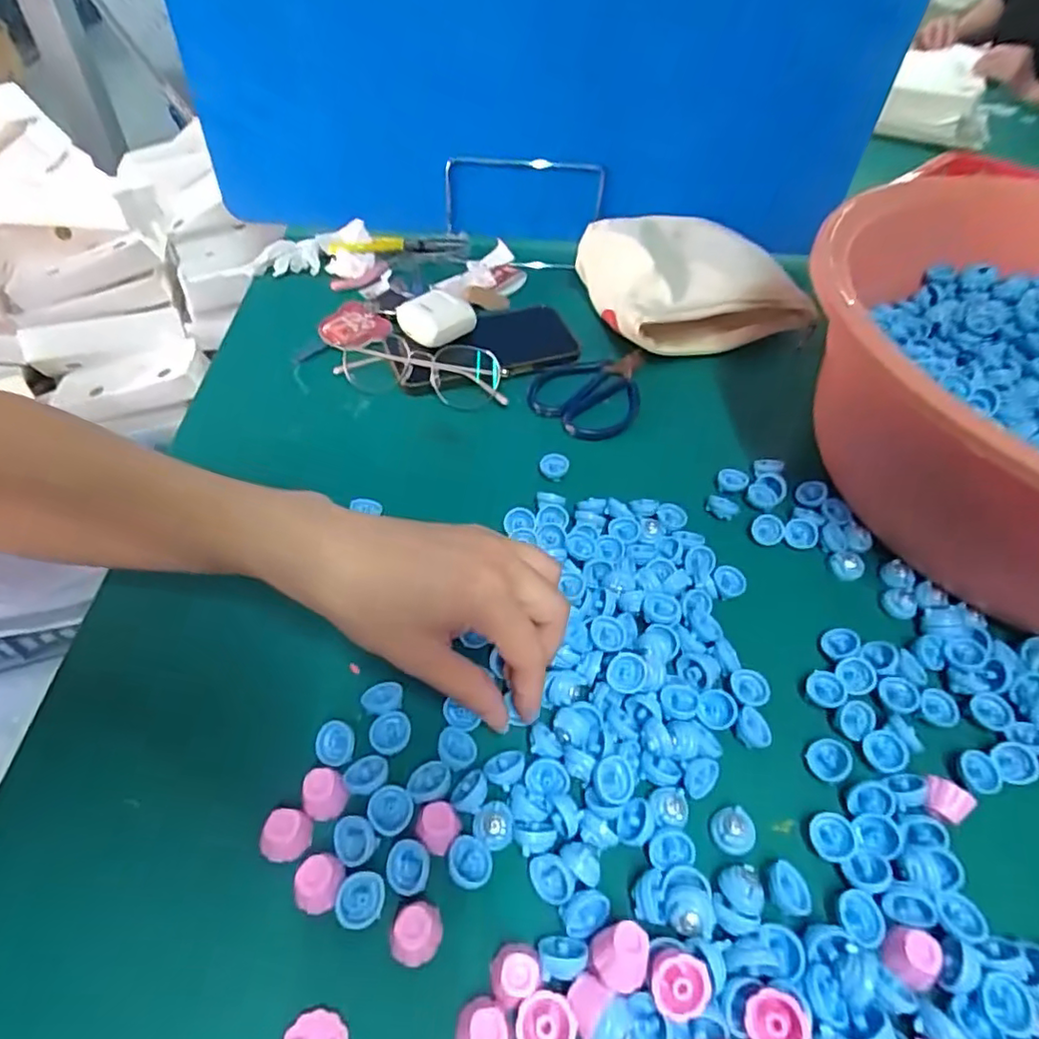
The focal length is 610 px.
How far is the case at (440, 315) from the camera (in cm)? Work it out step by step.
Opposite edges: (403, 333), (468, 302)
Actual size ≈ 5.7 cm
Apparent size = √((468 - 403)² + (333 - 302)²) = 72 px
Depth = focal length · actual size / apparent size = 610 · 5.7 / 72 = 48.3 cm
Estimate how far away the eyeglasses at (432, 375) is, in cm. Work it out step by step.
Opposite edges: (332, 370), (506, 397)
Actual size ≈ 13.0 cm
Apparent size = √((506 - 332)² + (397 - 370)²) = 176 px
Depth = focal length · actual size / apparent size = 610 · 13.0 / 176 = 45.1 cm
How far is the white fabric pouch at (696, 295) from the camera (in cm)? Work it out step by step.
Opposite edges: (588, 299), (811, 299)
Actual size ≈ 18.9 cm
Apparent size = 811 - 588 = 223 px
Depth = focal length · actual size / apparent size = 610 · 18.9 / 223 = 51.7 cm
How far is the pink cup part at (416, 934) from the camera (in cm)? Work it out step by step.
Opposite edges: (416, 901), (416, 968)
Actual size ≈ 2.6 cm
Apparent size = 968 - 901 = 67 px
Depth = focal length · actual size / apparent size = 610 · 2.6 / 67 = 23.7 cm
